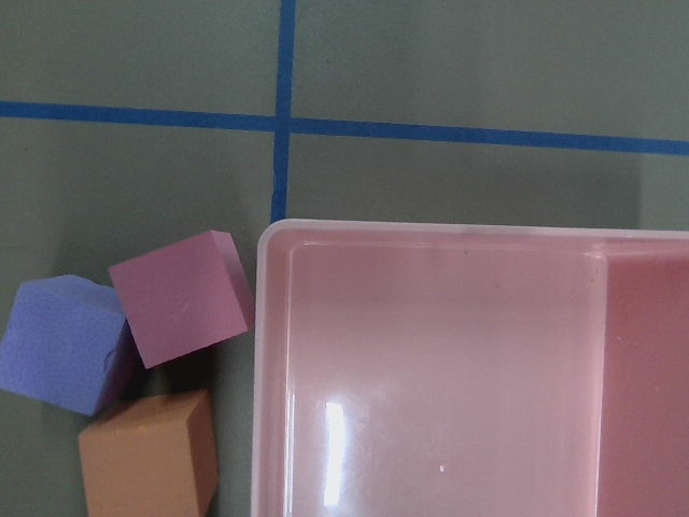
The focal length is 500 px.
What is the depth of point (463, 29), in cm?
34.0
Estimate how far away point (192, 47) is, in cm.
32.8
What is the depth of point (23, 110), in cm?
32.2
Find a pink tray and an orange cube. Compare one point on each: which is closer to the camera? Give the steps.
Pink tray: at (450, 371), depth ≈ 34.5 cm
Orange cube: at (149, 462), depth ≈ 27.7 cm
Compare the depths: 27.7 < 34.5
Closer: orange cube
